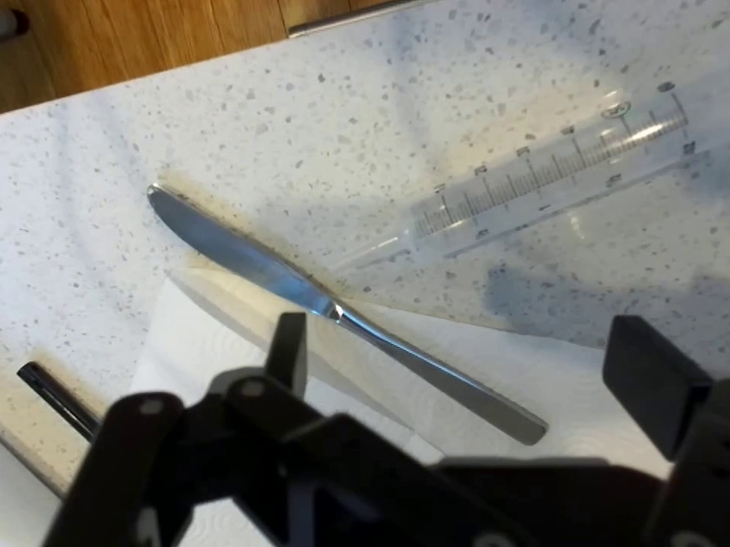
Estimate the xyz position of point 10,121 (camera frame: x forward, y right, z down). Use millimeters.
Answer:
(270, -174, -75)

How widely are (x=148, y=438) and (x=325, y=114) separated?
0.18m

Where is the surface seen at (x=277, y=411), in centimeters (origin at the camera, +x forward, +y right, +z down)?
(10.7, -1.7, 2.7)

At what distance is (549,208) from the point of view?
21.9 centimetres

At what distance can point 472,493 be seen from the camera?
0.08 meters

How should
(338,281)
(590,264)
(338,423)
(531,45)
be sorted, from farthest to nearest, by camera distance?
(338,281)
(590,264)
(531,45)
(338,423)

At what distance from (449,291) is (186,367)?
0.13 metres

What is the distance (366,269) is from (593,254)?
0.333 feet

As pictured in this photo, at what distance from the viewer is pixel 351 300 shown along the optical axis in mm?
273

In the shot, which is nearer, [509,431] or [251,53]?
[251,53]

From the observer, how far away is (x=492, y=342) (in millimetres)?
268

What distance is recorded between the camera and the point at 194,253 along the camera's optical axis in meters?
0.28

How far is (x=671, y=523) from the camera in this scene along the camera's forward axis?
0.07m

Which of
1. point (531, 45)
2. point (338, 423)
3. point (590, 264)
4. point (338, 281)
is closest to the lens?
point (338, 423)

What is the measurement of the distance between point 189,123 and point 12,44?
130.2 centimetres

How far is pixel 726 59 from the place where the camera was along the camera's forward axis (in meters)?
0.21

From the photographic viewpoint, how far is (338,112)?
0.799 ft

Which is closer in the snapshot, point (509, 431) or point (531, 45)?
point (531, 45)

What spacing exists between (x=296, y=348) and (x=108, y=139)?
18.7 cm

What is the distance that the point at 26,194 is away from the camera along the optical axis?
0.28m

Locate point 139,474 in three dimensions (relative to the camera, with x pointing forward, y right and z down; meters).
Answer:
(0.088, -0.036, 0.032)

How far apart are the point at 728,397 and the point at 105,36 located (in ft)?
4.50

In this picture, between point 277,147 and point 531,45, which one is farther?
point 277,147
